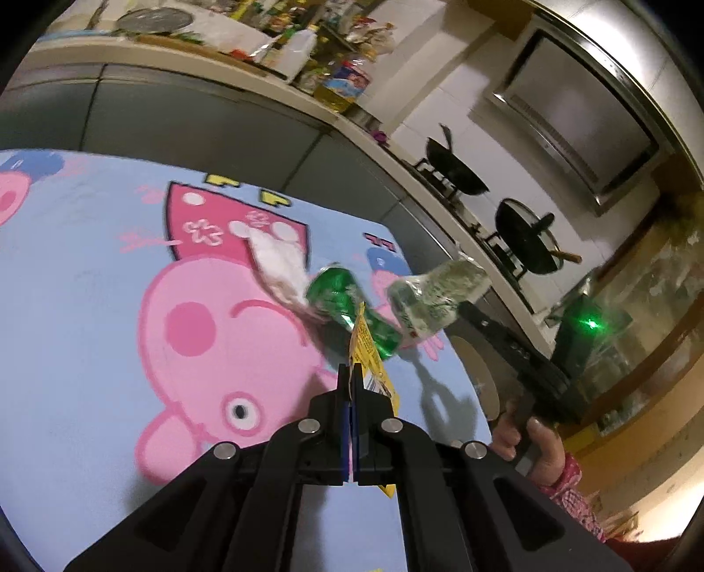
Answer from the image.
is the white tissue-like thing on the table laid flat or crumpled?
crumpled
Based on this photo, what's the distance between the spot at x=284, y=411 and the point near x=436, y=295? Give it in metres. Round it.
0.19m
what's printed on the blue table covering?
pink cartoon pig characters
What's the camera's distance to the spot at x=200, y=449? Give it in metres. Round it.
0.14m
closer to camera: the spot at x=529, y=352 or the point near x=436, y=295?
the spot at x=529, y=352
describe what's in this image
A wrist-view shot in a kitchen shows a black gripper over a cartoon-covered table with a green can, a yellow packet and a white crumpled item, while a hand at right holds another black gripper near a clear-looking packet.
